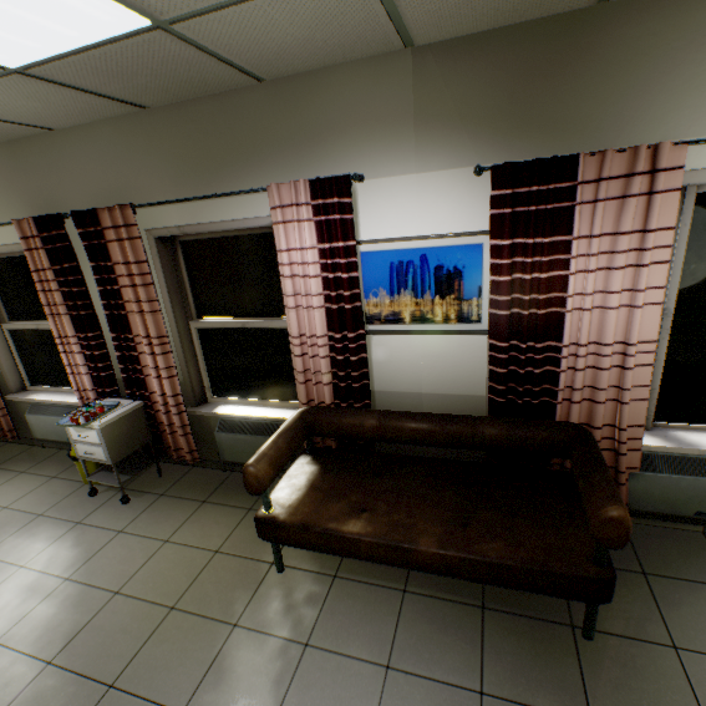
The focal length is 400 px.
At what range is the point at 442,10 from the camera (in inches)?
80.5

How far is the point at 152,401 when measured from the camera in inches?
154

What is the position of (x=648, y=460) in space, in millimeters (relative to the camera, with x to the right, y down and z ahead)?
(2076, 757, 2792)

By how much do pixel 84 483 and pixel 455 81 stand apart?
193 inches

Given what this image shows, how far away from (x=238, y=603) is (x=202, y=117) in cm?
349

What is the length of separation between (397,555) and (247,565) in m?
1.29

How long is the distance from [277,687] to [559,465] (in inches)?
91.6

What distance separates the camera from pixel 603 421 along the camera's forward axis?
2719 mm

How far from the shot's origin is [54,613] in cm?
269

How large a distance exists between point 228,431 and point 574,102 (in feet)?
11.9

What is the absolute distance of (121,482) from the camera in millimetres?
3698

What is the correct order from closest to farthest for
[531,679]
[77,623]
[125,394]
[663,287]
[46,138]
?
[531,679] → [663,287] → [77,623] → [46,138] → [125,394]

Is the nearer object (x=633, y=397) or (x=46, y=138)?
(x=633, y=397)

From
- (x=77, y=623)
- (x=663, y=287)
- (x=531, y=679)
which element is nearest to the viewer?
(x=531, y=679)

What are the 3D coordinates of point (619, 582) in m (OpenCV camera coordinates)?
(1.73, 1.49, 2.55)

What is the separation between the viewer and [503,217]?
8.13 feet

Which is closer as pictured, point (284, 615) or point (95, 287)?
point (284, 615)

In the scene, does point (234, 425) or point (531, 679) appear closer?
point (531, 679)

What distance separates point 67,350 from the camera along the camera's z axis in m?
4.01

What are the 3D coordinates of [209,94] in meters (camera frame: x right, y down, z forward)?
(-1.02, -1.84, 2.90)

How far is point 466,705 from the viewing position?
1971 millimetres

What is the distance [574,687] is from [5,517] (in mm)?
4797

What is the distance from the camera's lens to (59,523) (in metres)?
3.59
